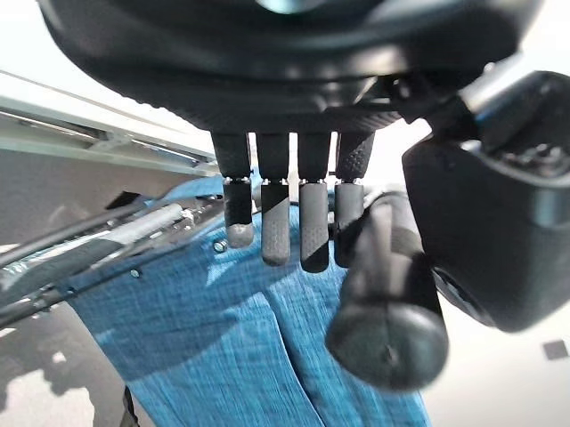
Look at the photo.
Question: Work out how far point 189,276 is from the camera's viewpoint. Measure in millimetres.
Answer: It's 305mm away.

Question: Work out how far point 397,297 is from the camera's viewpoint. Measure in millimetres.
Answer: It's 89mm away.

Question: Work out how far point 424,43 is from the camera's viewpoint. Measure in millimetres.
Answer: It's 51mm away.

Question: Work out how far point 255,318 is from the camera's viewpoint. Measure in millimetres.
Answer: It's 283mm away.

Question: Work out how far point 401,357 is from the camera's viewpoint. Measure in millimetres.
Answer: It's 88mm away.

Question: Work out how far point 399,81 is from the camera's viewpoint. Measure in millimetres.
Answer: It's 65mm away.

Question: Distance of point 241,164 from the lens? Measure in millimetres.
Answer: 129mm, roughly.

